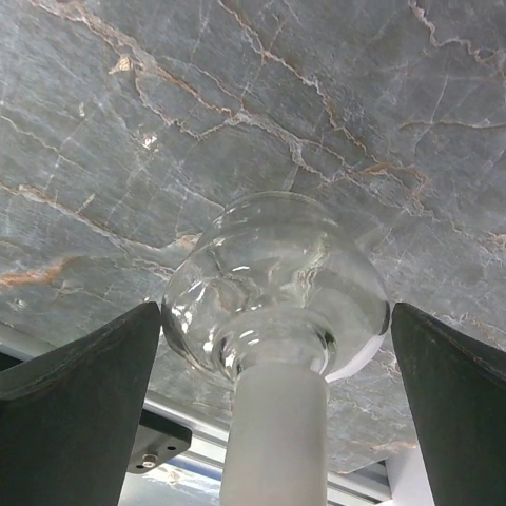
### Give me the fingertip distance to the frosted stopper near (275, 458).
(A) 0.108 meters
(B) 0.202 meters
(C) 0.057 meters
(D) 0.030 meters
C

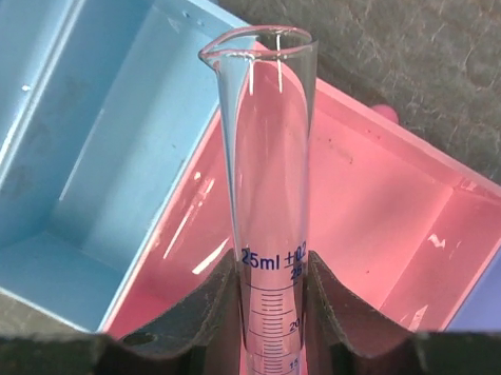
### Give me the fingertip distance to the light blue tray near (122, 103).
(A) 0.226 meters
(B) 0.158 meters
B

